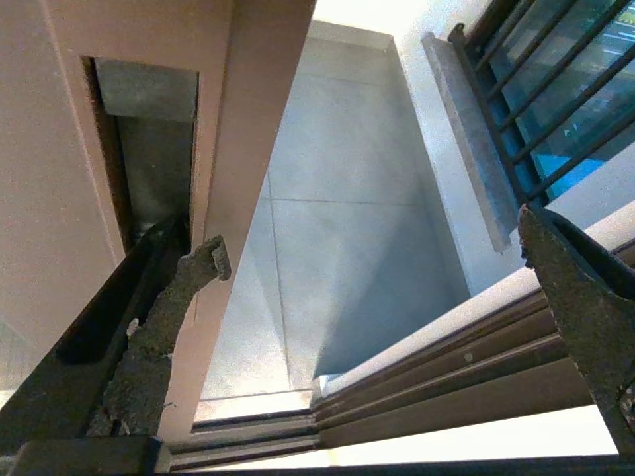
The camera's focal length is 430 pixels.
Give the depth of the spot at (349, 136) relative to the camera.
Looks like 1.84 meters.
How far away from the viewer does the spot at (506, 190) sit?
1.56 meters, roughly.
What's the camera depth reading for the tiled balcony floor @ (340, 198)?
Maybe 1.66 meters.
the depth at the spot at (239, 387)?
Roughly 1.22 meters.
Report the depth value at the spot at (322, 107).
Somewhere near 1.86 meters.
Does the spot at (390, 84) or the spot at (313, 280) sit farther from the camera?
My answer is the spot at (390, 84).
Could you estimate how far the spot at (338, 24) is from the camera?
Somewhere near 2.19 meters.
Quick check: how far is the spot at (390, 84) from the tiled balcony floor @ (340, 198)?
It's about 0.80 meters.
